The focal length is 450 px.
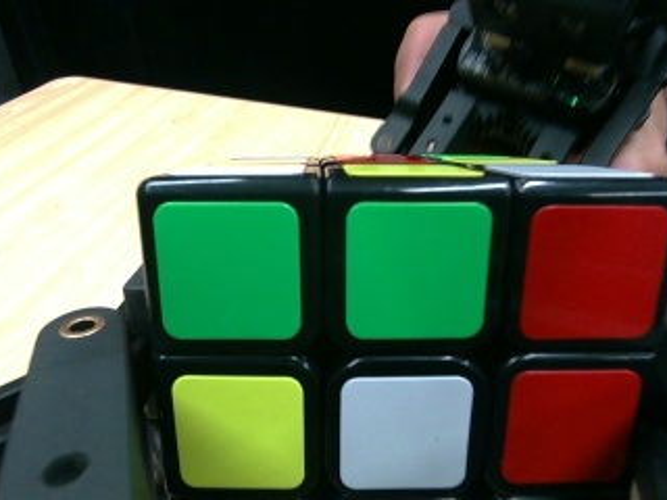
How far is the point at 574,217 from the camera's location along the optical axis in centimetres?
6.3

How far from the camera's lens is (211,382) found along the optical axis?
69 mm

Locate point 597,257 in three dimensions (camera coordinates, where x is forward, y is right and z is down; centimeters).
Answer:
(6.4, 3.8, 0.1)

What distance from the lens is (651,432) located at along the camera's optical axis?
7.1 cm

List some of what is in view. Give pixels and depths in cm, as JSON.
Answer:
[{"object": "cube", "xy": [413, 334], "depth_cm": 6.7}]

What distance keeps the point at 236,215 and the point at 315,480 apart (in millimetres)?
45

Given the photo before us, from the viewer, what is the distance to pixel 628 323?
67mm

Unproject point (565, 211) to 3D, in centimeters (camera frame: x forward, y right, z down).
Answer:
(6.3, 3.2, -0.5)

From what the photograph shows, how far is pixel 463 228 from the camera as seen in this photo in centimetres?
6.3

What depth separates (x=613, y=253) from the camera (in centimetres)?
6.4

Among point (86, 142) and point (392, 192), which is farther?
point (86, 142)

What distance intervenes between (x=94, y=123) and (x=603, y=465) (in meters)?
0.503

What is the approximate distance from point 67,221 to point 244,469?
0.317 m

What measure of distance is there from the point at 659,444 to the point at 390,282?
0.049 m

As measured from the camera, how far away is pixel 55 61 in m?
0.995

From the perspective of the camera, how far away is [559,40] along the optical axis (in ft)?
0.393

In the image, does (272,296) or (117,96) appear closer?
(272,296)

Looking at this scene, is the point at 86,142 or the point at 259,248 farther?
the point at 86,142
